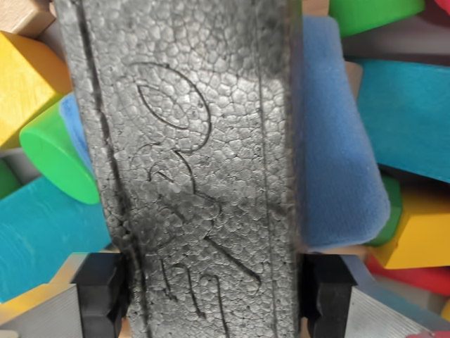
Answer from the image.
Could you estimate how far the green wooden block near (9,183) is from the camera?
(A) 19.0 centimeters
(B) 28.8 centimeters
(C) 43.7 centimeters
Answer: A
